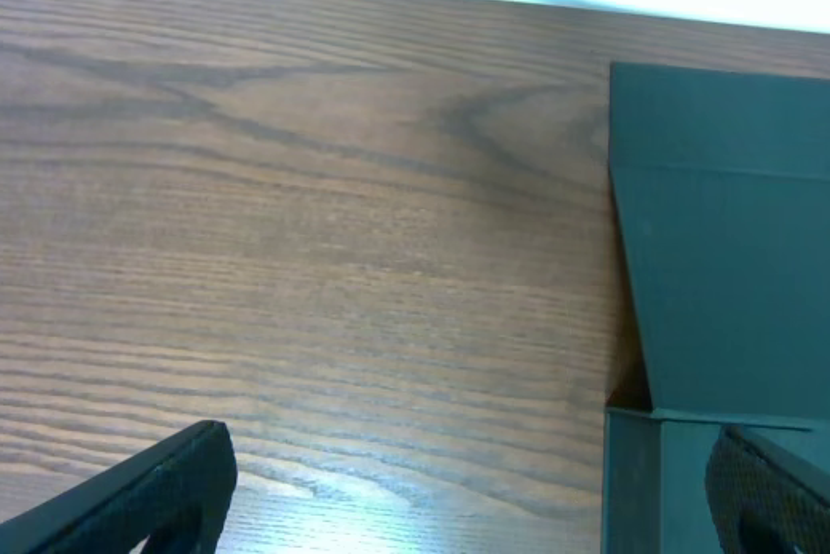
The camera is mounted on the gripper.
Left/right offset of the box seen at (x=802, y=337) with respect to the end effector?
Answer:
0.183 m right
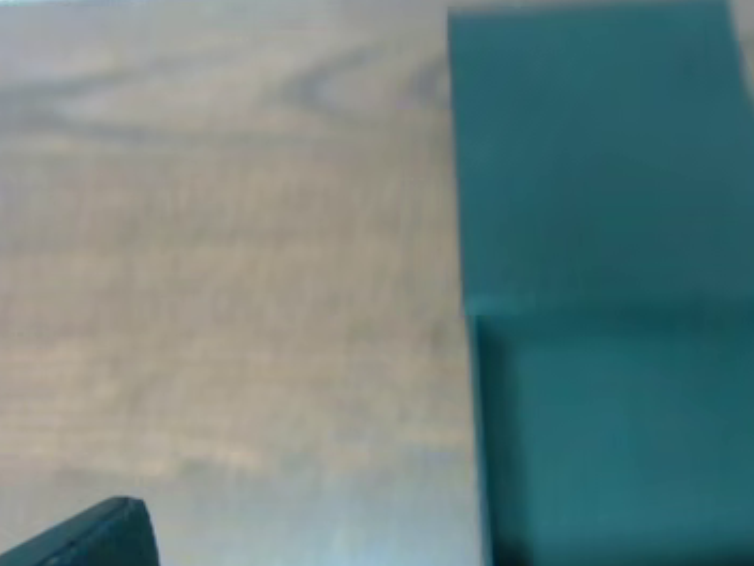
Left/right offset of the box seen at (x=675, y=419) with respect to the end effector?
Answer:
0.123 m right
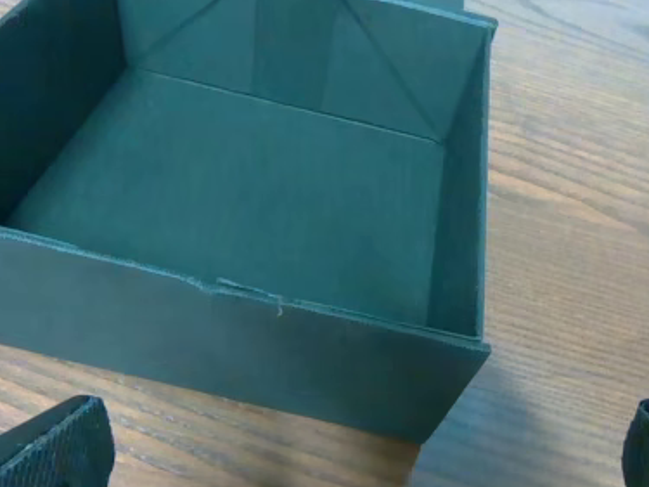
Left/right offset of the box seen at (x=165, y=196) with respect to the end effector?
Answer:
0.096 m left
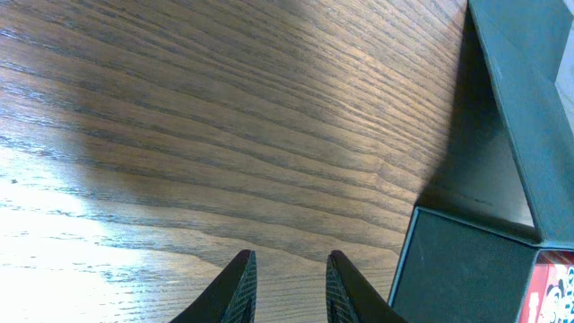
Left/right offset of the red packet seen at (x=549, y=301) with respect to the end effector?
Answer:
0.170 m right
